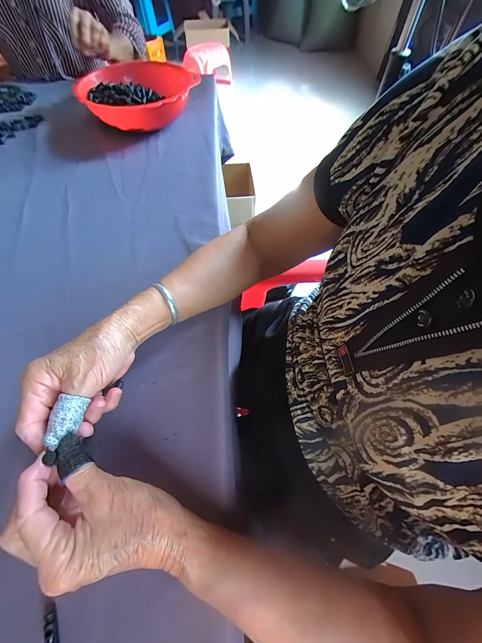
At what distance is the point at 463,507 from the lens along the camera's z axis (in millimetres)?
155

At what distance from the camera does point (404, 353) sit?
0.580 ft

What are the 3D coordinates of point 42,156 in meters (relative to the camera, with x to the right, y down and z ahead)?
(-0.412, -0.343, 0.529)

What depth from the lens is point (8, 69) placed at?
75.2 centimetres

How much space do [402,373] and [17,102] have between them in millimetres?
993

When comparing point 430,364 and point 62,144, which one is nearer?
point 430,364

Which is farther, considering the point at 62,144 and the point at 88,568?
the point at 62,144

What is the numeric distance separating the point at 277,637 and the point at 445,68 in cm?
39.9

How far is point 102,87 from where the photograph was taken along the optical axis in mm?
550

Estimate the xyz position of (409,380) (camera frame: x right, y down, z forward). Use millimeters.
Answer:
(111, 39, 168)

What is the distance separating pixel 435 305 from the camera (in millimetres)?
163

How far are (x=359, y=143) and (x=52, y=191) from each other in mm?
521

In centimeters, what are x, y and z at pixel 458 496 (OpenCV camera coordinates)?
(13.2, 10.6, 15.5)

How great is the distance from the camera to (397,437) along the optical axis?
0.17m

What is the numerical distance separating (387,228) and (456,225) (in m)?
0.05

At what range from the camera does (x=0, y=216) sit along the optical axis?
442 mm

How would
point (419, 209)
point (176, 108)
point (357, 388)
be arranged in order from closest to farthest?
point (419, 209), point (357, 388), point (176, 108)

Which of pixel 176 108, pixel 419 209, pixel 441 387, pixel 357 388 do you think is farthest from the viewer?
pixel 176 108

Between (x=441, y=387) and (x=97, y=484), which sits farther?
(x=97, y=484)

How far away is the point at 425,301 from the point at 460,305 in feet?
0.07

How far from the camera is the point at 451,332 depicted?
0.506ft

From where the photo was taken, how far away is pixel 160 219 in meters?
0.44

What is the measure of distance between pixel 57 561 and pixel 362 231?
33.0cm
